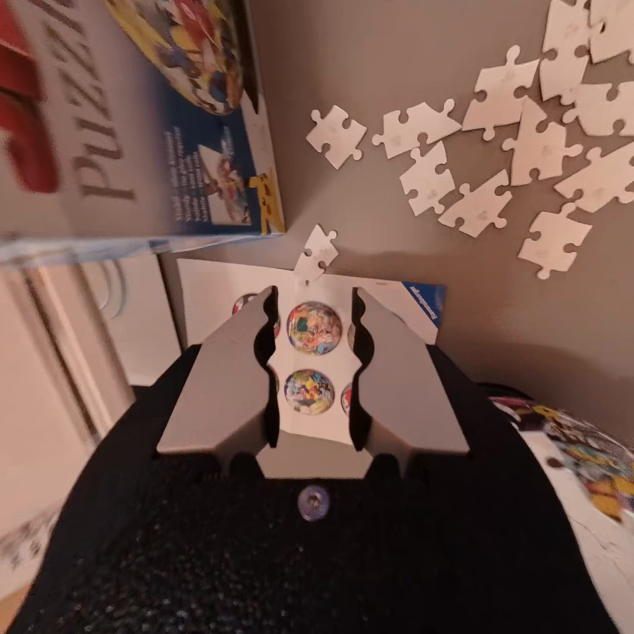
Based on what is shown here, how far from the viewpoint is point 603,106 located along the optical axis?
5.29 inches

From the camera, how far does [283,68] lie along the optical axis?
0.548 feet

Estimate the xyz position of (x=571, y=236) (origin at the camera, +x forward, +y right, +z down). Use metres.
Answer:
(0.153, 0.144, -0.046)

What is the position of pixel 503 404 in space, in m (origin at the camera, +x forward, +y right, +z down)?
(0.140, 0.097, 0.045)

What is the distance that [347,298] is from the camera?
201 mm

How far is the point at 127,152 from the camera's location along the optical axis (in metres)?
0.079

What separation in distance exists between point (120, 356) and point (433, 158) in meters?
0.324

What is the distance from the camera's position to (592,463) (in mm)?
105

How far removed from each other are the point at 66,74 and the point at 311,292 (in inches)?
6.18

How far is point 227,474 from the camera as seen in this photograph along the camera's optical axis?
0.066m

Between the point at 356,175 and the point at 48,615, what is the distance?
203 mm

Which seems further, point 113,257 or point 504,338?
point 504,338

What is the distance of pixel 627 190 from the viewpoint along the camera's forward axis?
143 mm

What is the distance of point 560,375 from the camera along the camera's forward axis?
7.03 inches

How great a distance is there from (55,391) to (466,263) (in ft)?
0.791

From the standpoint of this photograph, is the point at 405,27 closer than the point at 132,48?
No

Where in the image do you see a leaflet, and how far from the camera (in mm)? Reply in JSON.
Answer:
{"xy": [307, 344], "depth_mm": 220}

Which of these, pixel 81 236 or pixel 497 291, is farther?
pixel 497 291
